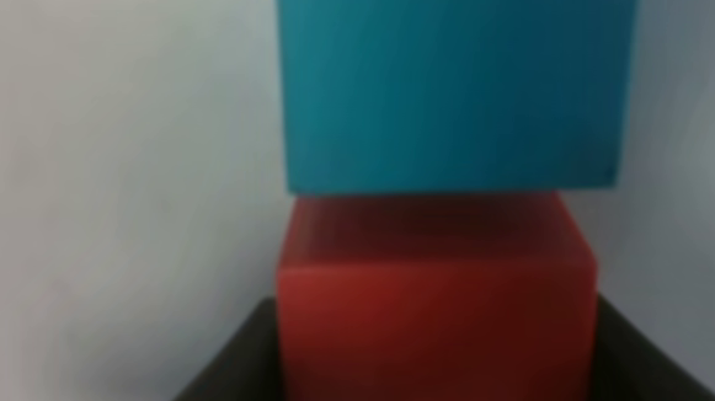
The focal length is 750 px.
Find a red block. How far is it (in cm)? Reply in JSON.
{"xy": [437, 314], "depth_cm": 9.4}
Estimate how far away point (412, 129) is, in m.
0.089
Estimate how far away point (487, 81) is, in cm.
8.8
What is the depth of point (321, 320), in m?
0.094
